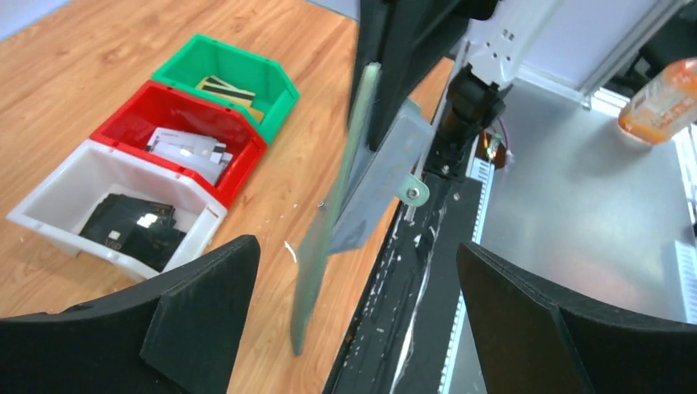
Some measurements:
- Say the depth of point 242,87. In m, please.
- That's 0.604 m.
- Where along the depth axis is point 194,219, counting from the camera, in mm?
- Around 472 mm.
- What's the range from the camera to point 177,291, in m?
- Looks like 0.088 m.
